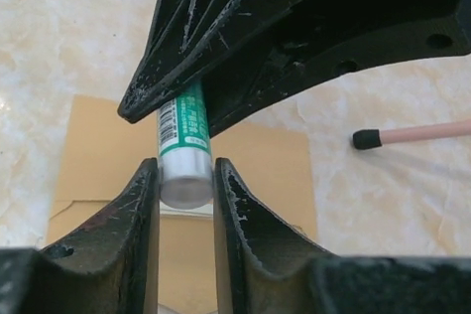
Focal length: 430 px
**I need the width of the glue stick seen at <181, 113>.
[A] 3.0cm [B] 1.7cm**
[B]

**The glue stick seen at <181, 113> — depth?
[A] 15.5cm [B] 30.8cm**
[A]

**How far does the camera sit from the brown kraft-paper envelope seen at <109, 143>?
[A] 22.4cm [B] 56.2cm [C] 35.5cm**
[C]

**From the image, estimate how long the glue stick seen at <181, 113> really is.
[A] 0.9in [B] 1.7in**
[B]

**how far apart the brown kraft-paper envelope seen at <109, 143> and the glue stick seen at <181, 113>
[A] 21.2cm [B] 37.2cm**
[A]

